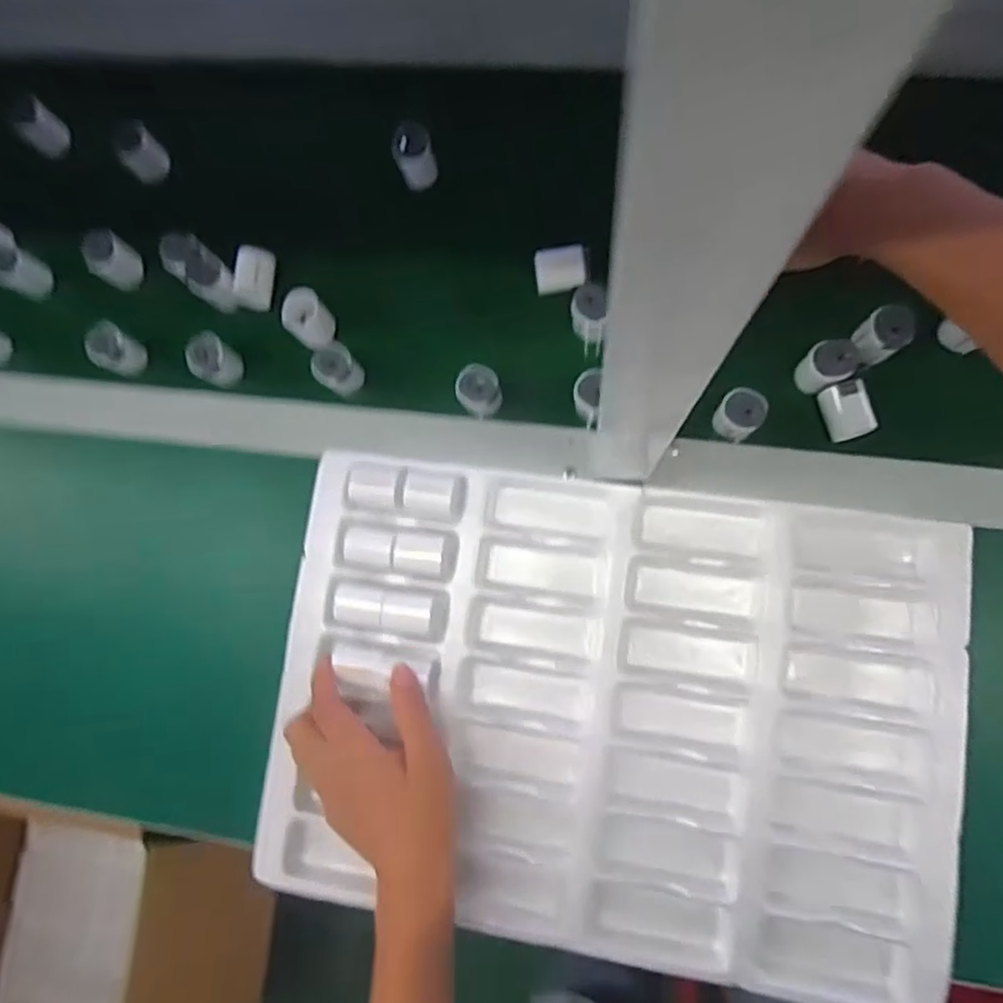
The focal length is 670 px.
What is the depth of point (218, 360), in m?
0.53
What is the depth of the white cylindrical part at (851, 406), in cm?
48.5
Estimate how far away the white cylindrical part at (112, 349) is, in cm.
55.7
